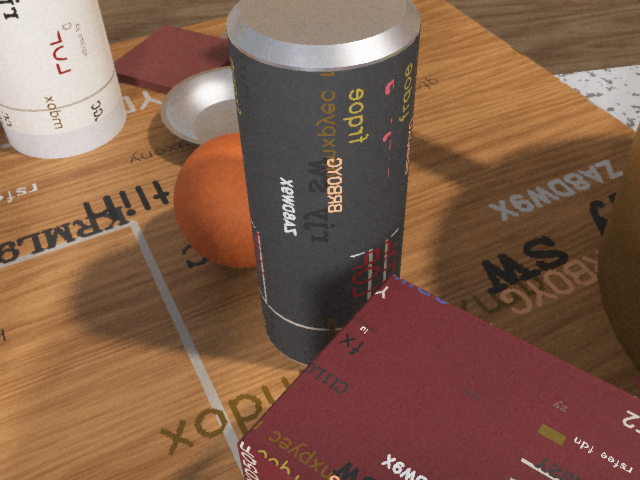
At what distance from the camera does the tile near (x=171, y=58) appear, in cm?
About 42.2 cm.

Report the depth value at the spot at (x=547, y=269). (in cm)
About 29.7 cm.

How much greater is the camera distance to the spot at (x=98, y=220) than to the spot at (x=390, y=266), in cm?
About 9.2 cm.

